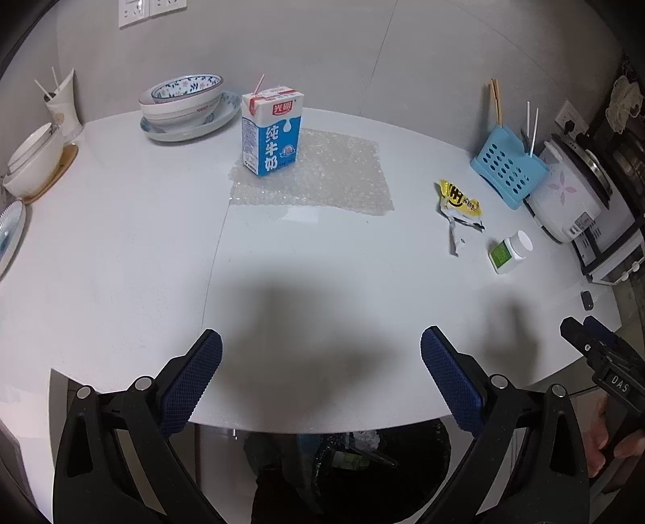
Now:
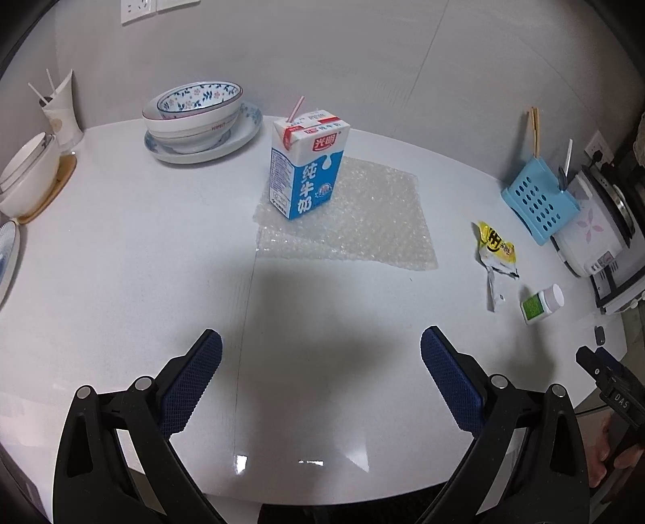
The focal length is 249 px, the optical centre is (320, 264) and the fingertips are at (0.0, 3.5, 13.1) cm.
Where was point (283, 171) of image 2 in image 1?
[251, 134]
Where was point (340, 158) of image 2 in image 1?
[299, 123]
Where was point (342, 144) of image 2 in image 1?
[299, 111]
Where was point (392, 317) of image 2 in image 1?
[350, 251]
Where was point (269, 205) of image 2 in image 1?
[242, 167]
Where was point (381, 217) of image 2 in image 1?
[341, 174]
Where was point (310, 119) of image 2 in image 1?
[271, 92]
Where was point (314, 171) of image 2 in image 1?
[276, 133]
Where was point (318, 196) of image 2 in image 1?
[282, 156]
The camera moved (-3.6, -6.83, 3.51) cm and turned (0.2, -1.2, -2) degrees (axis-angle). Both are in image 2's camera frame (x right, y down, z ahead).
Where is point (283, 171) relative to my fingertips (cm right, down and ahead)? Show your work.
Same point in image 1: (251, 134)
Lens distortion: too large to triangulate
Estimated depth ~ 23.1 cm
Right of the camera ~ -3.6 cm
Down from the camera ~ -9.2 cm
From the fingertips = (right, down, depth) - fingertips = (-3.6, -9.2, 23.1) - (0.0, 3.5, 13.1) = (-3.6, -12.7, 10.0) cm
Would the fingertips close on that exact spot? no
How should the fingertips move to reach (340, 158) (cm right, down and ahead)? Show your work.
Same point in image 1: (299, 123)
Lens distortion: too large to triangulate
Estimated depth ~ 24.9 cm
Right of the camera ~ 2.2 cm
Down from the camera ~ -11.4 cm
From the fingertips = (right, down, depth) - fingertips = (2.2, -11.4, 24.9) - (0.0, 3.5, 13.1) = (2.2, -14.9, 11.8) cm
Would the fingertips close on that exact spot? no
